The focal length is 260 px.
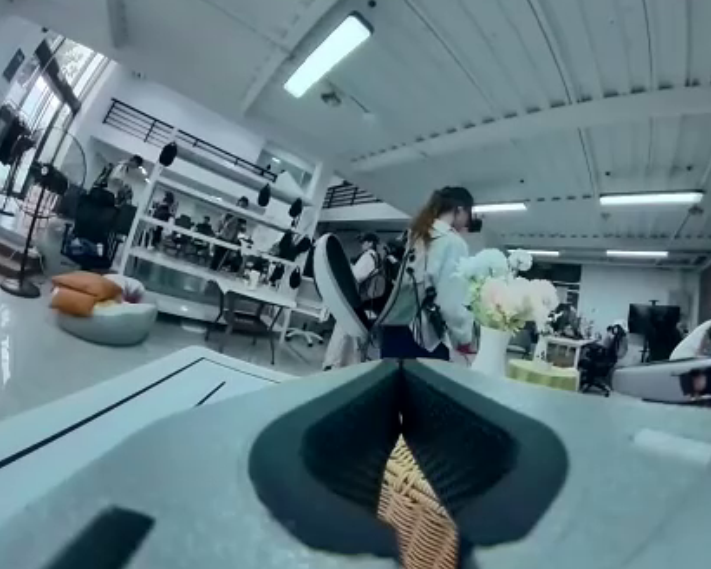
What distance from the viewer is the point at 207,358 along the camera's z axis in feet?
1.736

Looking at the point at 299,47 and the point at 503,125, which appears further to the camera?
the point at 503,125

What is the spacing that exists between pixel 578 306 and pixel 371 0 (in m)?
5.976

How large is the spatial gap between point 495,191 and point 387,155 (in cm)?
185.4

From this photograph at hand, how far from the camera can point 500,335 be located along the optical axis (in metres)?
0.420

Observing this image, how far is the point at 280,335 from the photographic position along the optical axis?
3528mm

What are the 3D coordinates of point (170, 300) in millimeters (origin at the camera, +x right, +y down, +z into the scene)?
(-2214, 267, 2957)

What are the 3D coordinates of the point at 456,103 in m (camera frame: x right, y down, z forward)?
(0.966, -1.774, 2.048)

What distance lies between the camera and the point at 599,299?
13.100 ft

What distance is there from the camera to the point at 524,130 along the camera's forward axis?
1.950m

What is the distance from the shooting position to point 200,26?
1688 mm

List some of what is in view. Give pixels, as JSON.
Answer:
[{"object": "long tan wicker box", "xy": [422, 524]}]

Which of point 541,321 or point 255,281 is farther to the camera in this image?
point 255,281

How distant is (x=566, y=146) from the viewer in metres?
2.004

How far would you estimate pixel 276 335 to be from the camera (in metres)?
3.577

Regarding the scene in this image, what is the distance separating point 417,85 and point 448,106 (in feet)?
1.338

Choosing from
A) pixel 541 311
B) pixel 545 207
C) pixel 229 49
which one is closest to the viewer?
pixel 541 311

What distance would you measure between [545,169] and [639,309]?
443.9cm
